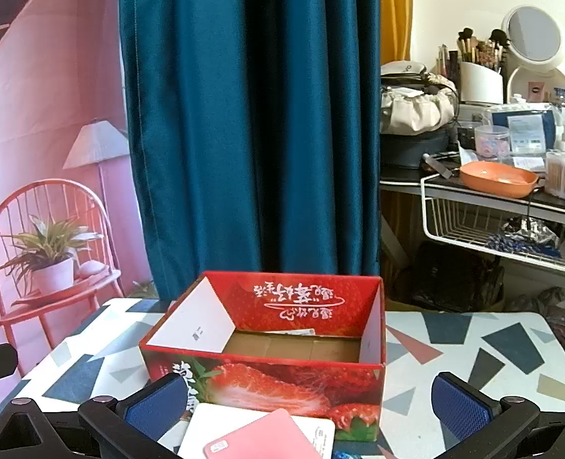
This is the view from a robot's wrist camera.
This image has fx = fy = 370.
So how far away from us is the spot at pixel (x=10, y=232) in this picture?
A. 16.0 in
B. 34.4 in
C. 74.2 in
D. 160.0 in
B
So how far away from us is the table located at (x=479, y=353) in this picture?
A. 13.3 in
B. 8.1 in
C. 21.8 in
C
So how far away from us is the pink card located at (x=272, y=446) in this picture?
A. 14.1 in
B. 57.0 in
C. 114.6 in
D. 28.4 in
A
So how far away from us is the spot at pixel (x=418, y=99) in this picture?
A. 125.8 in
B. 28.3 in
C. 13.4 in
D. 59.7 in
B
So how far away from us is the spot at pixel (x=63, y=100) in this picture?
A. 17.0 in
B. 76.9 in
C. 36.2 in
C
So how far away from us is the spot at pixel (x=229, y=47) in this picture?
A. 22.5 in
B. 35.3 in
A
